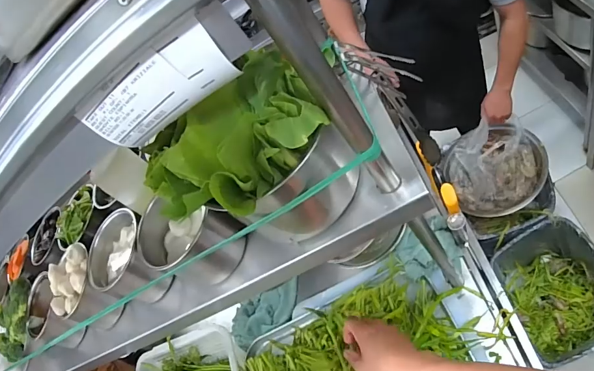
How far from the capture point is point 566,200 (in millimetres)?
1408

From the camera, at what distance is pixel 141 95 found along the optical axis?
257 millimetres

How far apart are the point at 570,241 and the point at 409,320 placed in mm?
621

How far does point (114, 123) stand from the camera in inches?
10.52

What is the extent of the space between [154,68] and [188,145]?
0.346 feet

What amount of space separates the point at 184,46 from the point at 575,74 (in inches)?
67.68

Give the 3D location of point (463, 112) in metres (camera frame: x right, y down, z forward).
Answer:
(0.602, -0.275, 1.365)

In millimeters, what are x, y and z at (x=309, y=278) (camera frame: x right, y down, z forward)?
(26, 213, 904)

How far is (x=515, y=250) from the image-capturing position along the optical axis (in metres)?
1.088

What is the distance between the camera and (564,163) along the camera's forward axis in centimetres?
148.2

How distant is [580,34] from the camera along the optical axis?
3.581 feet

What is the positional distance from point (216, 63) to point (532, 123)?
5.792 feet

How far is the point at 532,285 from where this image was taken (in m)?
1.054

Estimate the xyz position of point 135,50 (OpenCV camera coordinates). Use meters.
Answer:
(-0.103, -0.081, 0.224)

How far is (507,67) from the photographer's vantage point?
0.974 m

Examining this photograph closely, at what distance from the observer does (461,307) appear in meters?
0.708
